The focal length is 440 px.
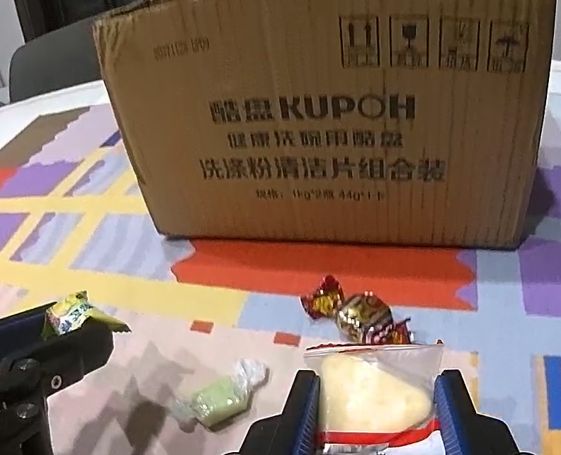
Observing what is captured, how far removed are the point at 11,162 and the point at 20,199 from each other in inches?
6.09

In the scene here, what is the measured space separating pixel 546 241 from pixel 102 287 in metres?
0.289

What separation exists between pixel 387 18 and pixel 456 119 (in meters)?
0.058

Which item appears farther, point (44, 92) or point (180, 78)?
point (44, 92)

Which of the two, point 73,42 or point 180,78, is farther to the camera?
point 73,42

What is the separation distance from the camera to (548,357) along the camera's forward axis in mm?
172

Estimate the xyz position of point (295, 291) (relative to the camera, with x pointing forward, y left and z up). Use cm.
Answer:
(24.1, -0.8, -3.5)

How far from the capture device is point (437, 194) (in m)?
0.217

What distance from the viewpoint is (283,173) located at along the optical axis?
23.6cm

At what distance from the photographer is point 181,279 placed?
26.8cm

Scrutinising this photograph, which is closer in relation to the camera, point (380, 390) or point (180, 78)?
point (380, 390)

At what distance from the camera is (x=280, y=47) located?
0.190 meters

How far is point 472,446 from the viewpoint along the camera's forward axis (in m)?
0.070

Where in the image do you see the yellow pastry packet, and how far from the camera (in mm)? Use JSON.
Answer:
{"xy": [371, 401], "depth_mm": 107}

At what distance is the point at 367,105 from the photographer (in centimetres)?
19.7

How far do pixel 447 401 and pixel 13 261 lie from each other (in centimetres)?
36.6

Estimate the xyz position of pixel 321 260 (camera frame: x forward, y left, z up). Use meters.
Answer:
(0.256, -0.024, -0.020)

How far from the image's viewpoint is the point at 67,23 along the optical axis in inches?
67.15
